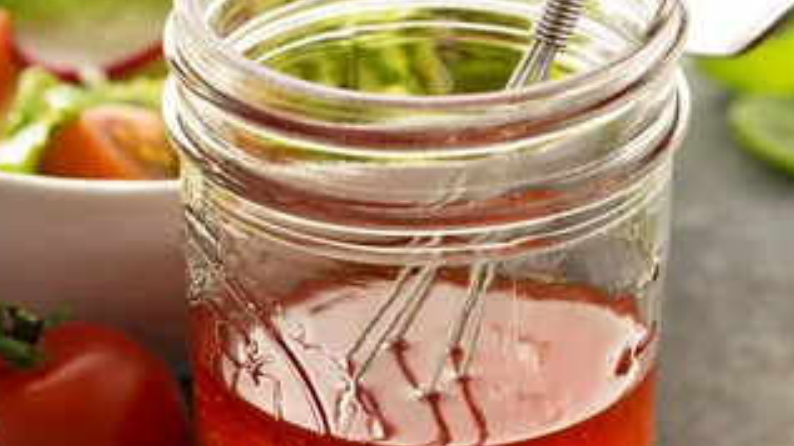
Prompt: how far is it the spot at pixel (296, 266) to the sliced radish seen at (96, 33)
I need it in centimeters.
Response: 13 centimetres.

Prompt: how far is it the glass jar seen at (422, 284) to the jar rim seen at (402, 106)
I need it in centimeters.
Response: 4 centimetres.

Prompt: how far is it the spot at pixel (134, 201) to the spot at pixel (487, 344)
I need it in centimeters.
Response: 7 centimetres.

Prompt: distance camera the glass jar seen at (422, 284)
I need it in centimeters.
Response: 47 centimetres.

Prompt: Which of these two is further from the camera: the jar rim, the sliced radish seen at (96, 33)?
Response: The sliced radish.

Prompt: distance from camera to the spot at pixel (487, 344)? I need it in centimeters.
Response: 48 centimetres.

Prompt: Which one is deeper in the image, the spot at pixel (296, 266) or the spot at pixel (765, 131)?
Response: The spot at pixel (765, 131).

